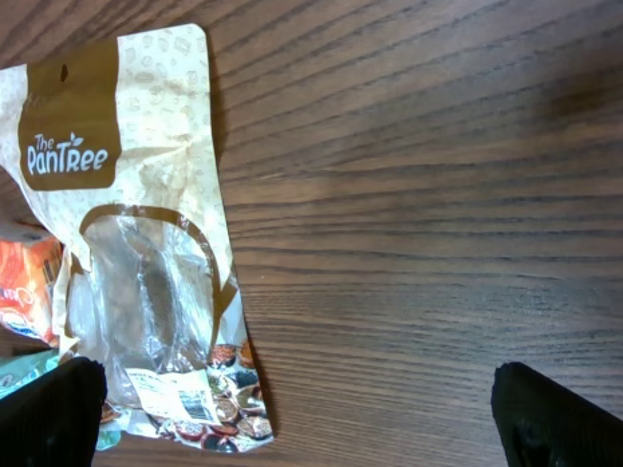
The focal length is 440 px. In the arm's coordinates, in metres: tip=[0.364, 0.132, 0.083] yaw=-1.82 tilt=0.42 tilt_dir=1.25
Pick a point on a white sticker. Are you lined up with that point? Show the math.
White sticker: at (174, 395)
Going straight down, the gripper lands at: (403, 231)
Offset right in the picture ≈ -0.108 m
Offset up in the picture ≈ -0.106 m
Picture right, in the arm's axes = (cos(yaw), sin(yaw)) = (cos(-1.82), sin(-1.82)) = (-0.247, -0.969)
Picture up, in the arm's axes = (-sin(yaw), cos(yaw)) = (0.969, -0.247)
Move = offset right × picture right + offset up × picture up = -0.108 × (-0.247, -0.969) + (-0.106) × (0.969, -0.247) = (-0.076, 0.131) m
Target = tip + move = (0.364, 0.132) + (-0.076, 0.131) = (0.288, 0.263) m
Distance to move = √((-0.076)² + 0.131²) = 0.151 m
Lined up (within 0.02 m)? 0.151 ≥ 0.02, so no
